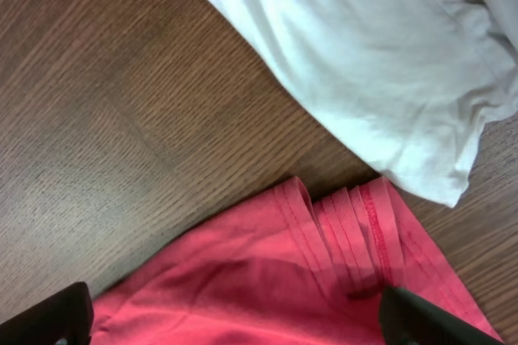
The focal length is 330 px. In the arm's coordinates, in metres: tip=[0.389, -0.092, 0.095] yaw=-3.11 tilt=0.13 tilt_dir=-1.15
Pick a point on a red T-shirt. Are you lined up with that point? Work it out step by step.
Red T-shirt: at (257, 291)
Where the gripper would land: (251, 185)
Error right in the picture ≈ 0.005 m
Error up in the picture ≈ -0.065 m
Picture right, in the arm's axes = (cos(yaw), sin(yaw)) = (cos(-3.11), sin(-3.11)) = (-1.000, -0.032)
Picture up, in the arm's axes = (-sin(yaw), cos(yaw)) = (0.032, -1.000)
Move = error right × picture right + error up × picture up = 0.005 × (-1.000, -0.032) + (-0.065) × (0.032, -1.000) = (-0.007, 0.065) m
Goal = tip + move = (0.389, -0.092) + (-0.007, 0.065) = (0.382, -0.027) m
Distance to move = √((-0.007)² + 0.065²) = 0.065 m
Lined up (within 0.02 m)? 0.065 ≥ 0.02, so no
